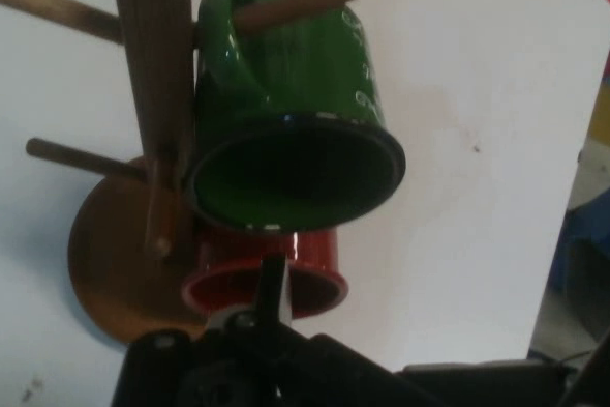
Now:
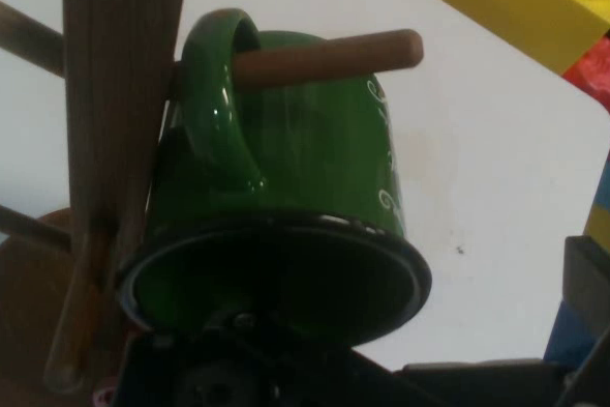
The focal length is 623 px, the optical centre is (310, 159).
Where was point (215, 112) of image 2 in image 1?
[227, 53]
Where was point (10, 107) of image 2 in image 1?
[73, 83]
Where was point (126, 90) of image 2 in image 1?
[165, 47]
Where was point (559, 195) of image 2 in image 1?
[566, 87]
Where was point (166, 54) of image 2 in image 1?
[187, 18]
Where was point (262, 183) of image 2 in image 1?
[268, 98]
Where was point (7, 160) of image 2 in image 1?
[79, 127]
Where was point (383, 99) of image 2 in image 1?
[357, 25]
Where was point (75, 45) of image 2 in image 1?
[128, 22]
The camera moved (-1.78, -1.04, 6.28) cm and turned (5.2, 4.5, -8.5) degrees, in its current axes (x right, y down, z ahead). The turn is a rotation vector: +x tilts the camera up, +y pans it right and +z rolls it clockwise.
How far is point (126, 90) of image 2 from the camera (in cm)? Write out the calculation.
In image 1: (165, 47)
Lens distortion: small
With the camera's turn undone = (165, 47) rotated by (-5.2, -4.5, 8.5) degrees = (129, 79)
Parallax in y = 79 - 90 = -11 px
Pixels from centre = 79 - 159 = -80 px
Depth = (focal length * move down - pixels from centre * move ahead) / parallax = (623 * (-1.04) - (-80) * 6.28) / (-11) = (-647.92 - (-502.4)) / (-11) = -145.52 / (-11) = 13.2 cm
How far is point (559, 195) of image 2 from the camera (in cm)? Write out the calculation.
In image 1: (566, 87)
Lens distortion: small
With the camera's turn undone = (566, 87) rotated by (-5.2, -4.5, 8.5) degrees = (513, 179)
Parallax in x = 513 - 559 = -46 px
Pixels from centre = 513 - 310 = 203 px
Depth = (focal length * move right - pixels from centre * move ahead) / parallax = (623 * (-1.78) - 203 * 6.28) / (-46) = (-1108.94 - 1274.84) / (-46) = -2383.78 / (-46) = 51.8 cm
